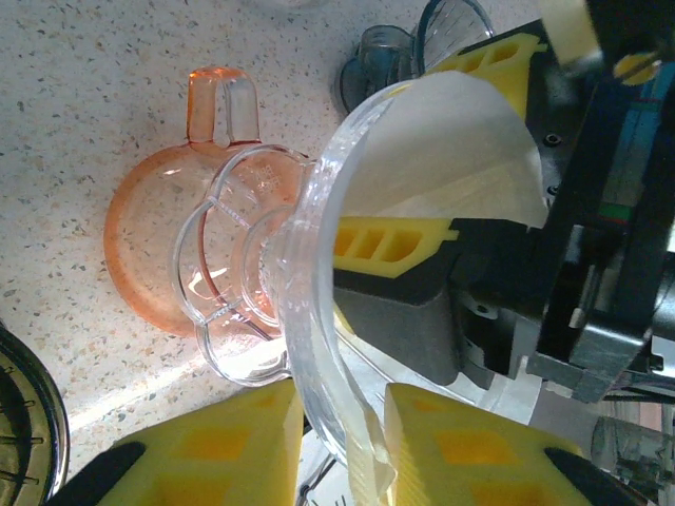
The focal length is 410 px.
depth separation the spot at column 369, row 209 to the spot at column 160, row 187 ... 85 millimetres
direct distance the spot at column 160, row 187–the spot at column 585, row 323 ... 204 millimetres
true distance the spot at column 548, row 178 to the spot at column 194, row 191 ... 177 millimetres
measured depth of the spot at column 585, row 323 ... 79 millimetres
farther from camera (the spot at column 194, row 191 vs the spot at column 635, row 55) ... the spot at column 194, row 191
